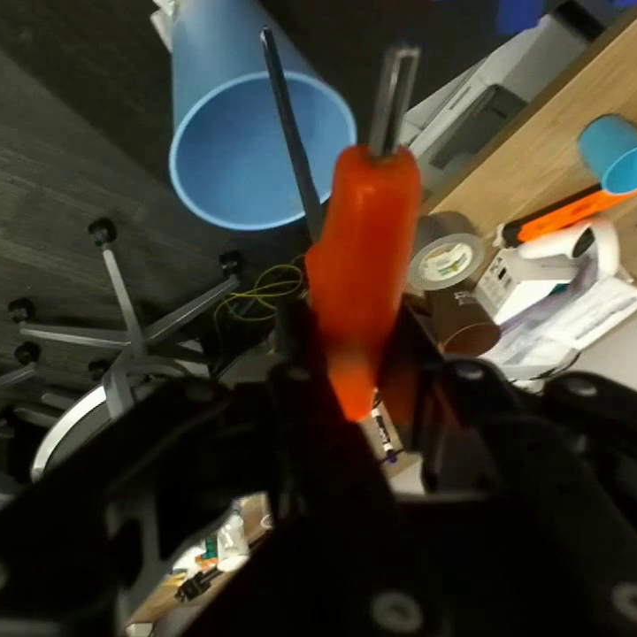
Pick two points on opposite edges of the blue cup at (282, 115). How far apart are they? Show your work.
Physical size ≈ 8.2 cm
Edge pixels: (173, 113), (352, 117)
Size in pixels = sqrt((352 - 173)^2 + (117 - 113)^2) = 179 px
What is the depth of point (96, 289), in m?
1.899
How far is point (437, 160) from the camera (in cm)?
141.6
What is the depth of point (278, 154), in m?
0.357
